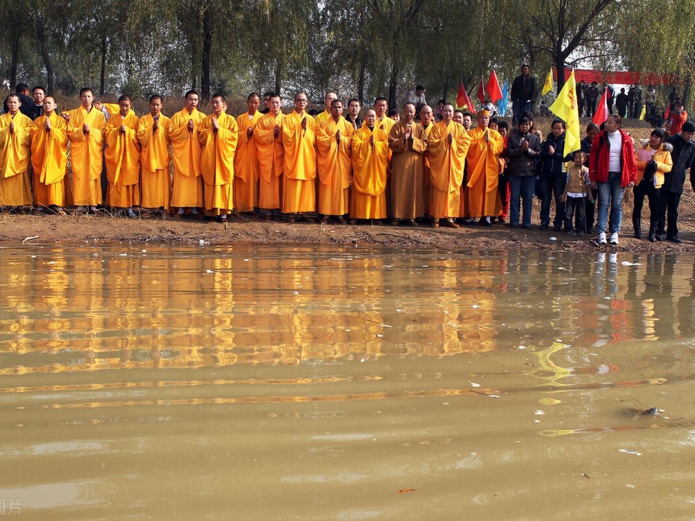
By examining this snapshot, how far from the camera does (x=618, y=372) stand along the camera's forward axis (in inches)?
176

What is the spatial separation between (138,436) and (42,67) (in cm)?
3255

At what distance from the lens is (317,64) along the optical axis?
23.8m

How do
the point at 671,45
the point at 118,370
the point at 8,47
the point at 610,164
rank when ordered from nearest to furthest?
1. the point at 118,370
2. the point at 610,164
3. the point at 671,45
4. the point at 8,47

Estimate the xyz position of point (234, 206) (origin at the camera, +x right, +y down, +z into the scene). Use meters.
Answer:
(-1.59, -0.76, 11.57)

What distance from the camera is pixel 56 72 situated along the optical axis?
30.6m

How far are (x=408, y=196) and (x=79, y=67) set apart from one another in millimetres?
17936

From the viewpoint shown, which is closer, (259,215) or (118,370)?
(118,370)

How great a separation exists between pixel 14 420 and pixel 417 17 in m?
20.3

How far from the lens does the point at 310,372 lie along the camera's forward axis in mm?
4296

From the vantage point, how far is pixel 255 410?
3685 mm

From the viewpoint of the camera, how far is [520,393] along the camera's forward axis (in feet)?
13.3

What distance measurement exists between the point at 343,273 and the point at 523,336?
105 inches

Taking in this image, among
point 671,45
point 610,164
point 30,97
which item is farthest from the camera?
point 671,45

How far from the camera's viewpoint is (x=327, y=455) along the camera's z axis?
3.23 metres

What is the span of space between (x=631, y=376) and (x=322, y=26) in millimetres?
20301

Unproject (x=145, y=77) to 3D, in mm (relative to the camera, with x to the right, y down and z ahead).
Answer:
(-5628, -5110, 22971)

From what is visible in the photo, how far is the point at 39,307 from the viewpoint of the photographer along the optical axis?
5.68 m

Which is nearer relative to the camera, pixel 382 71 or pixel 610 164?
pixel 610 164

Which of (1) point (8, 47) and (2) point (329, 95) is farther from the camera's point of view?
(1) point (8, 47)

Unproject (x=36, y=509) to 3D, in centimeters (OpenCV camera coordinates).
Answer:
(-104, 83, 275)

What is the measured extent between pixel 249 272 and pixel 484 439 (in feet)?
14.6

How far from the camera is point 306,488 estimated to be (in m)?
2.96
